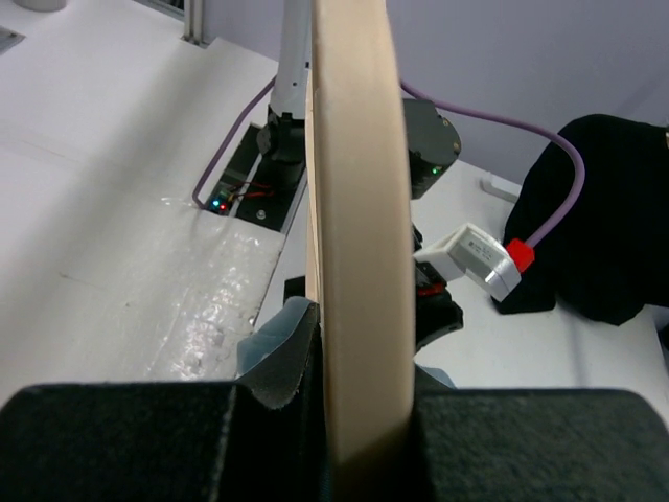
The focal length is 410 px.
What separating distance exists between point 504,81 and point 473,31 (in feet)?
0.361

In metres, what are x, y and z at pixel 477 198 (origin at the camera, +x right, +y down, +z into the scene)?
(0.262, -0.116, 0.802)

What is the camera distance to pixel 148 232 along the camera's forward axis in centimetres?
54.7

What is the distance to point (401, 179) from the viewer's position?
0.051 meters

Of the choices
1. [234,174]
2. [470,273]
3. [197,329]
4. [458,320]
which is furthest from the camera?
[234,174]

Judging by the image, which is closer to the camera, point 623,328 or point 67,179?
point 67,179

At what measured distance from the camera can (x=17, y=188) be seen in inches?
20.58

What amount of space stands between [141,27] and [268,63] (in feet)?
0.776

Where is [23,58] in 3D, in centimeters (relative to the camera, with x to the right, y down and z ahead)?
(-49.9, -31.1, 63.5)

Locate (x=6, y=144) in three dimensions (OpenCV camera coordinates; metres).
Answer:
(-0.456, -0.153, 0.551)

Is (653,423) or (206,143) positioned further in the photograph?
(206,143)

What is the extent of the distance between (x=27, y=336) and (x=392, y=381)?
526mm

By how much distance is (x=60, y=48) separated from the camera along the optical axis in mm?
669

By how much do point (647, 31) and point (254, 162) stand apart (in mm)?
658

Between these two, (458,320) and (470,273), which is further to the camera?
(458,320)

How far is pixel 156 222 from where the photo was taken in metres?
0.558

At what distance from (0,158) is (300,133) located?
0.398 metres

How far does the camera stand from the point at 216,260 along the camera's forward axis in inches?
21.87

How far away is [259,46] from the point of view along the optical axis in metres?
0.797

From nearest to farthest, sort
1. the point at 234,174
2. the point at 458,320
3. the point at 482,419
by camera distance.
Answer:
the point at 482,419 < the point at 458,320 < the point at 234,174

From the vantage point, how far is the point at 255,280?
557 millimetres

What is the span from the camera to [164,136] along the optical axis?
640 millimetres

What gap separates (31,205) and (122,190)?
0.349 feet
